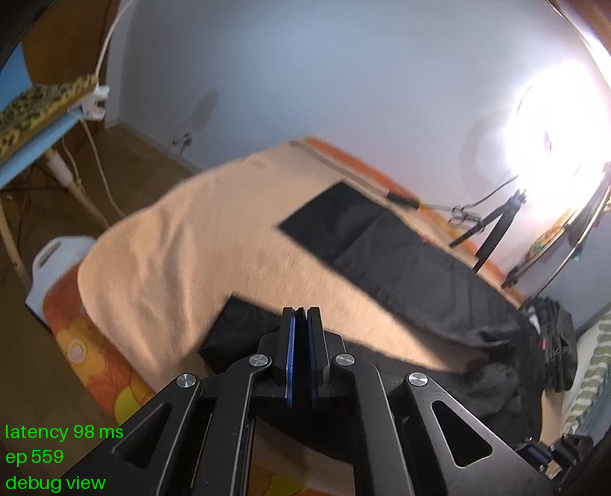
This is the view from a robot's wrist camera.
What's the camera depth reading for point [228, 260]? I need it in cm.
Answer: In this image, the depth of point [228, 260] is roughly 21 cm.
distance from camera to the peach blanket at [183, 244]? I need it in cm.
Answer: The peach blanket at [183, 244] has a depth from the camera of 20 cm.
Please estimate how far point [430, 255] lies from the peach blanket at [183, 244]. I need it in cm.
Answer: Between point [430, 255] and the peach blanket at [183, 244], the distance is 34 cm.
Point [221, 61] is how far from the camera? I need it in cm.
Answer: As far as I can tell, point [221, 61] is 48 cm from the camera.
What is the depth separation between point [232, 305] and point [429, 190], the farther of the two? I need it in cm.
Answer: The camera's distance to point [429, 190] is greater than its distance to point [232, 305] by 30 cm.
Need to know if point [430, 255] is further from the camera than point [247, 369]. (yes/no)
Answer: Yes
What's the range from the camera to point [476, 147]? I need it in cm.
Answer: Looking through the camera, point [476, 147] is about 37 cm away.
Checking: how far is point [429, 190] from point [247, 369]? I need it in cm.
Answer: The segment joining point [429, 190] and point [247, 369] has a length of 55 cm.
